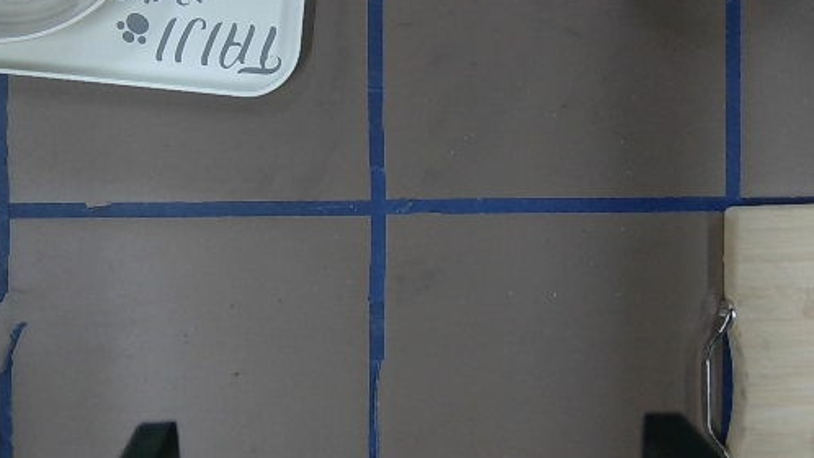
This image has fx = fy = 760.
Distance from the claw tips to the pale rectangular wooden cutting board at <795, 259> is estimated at 43.1 cm.
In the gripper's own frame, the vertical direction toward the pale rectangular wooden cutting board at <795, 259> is down.
